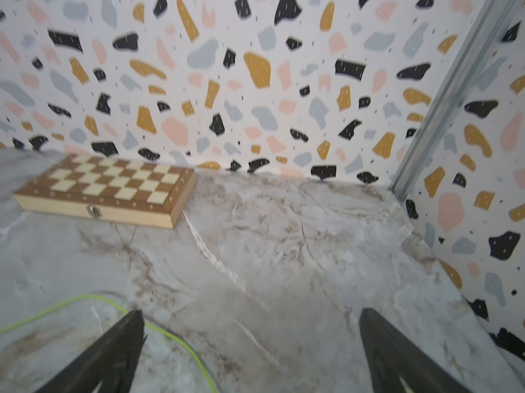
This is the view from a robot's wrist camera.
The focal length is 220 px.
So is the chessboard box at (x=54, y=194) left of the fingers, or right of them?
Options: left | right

left

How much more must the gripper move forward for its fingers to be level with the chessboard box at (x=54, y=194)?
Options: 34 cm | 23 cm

23 cm

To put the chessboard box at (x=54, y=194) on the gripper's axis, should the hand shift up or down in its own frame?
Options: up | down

down

